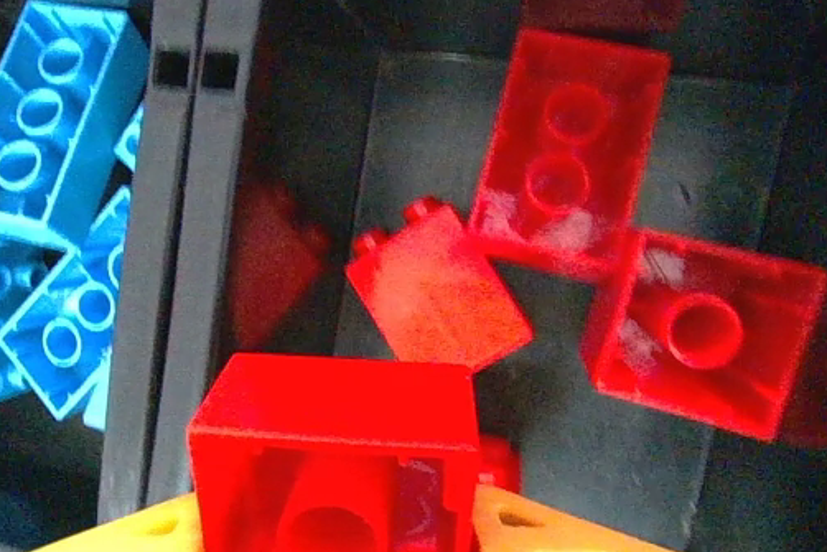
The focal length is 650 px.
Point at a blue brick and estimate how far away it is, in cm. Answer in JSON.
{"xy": [35, 160], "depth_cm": 17.1}
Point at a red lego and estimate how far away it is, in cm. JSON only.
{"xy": [336, 465], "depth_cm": 7.1}
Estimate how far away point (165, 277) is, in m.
0.114
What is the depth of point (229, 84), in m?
0.109
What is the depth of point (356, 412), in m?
0.074
